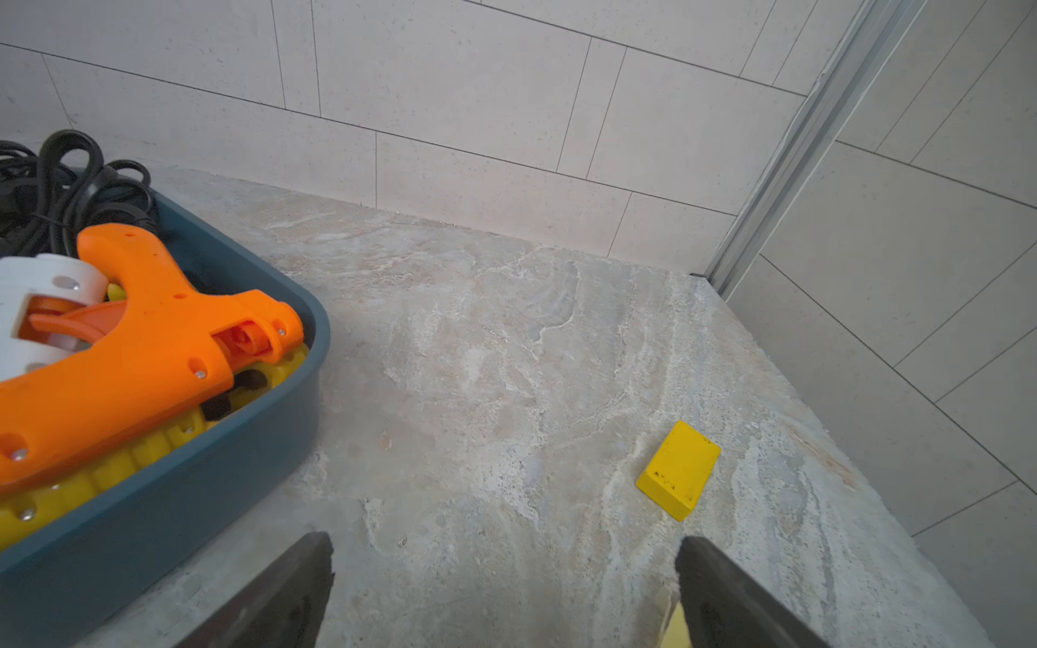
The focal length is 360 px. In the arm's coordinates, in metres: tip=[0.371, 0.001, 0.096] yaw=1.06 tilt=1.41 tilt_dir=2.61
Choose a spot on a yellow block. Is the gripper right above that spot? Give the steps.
Yellow block: at (679, 470)
Where the gripper would land: below the image
Offset right in the image ≈ 0.121 m
Offset up in the image ≈ 0.092 m
Image right, in the arm's axes = (cos(yaw), sin(yaw)) = (cos(1.06), sin(1.06)) = (0.489, 0.872)
Image up, in the arm's axes = (-sin(yaw), cos(yaw)) = (-0.872, 0.489)
Move = offset right · image right + offset up · image up = 0.121 · (0.489, 0.872) + 0.092 · (-0.872, 0.489) = (-0.021, 0.150) m
Goal = tip + move = (0.371, 0.001) + (-0.021, 0.150) = (0.350, 0.151) m
Distance to move = √((-0.021)² + 0.150²) = 0.151 m
Lined up (within 0.02 m)? 0.151 ≥ 0.02, so no
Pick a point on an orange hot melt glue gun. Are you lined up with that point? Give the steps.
Orange hot melt glue gun: at (141, 359)
Where the gripper would land: below the image
Offset right in the image ≈ -0.132 m
Offset up in the image ≈ 0.053 m
Image right, in the arm's axes = (cos(yaw), sin(yaw)) = (cos(1.06), sin(1.06)) = (0.489, 0.872)
Image up, in the arm's axes = (-sin(yaw), cos(yaw)) = (-0.872, 0.489)
Move = offset right · image right + offset up · image up = -0.132 · (0.489, 0.872) + 0.053 · (-0.872, 0.489) = (-0.111, -0.089) m
Goal = tip + move = (0.371, 0.001) + (-0.111, -0.089) = (0.260, -0.088) m
Distance to move = √((-0.111)² + (-0.089)²) = 0.142 m
Lined up (within 0.02 m)? 0.142 ≥ 0.02, so no
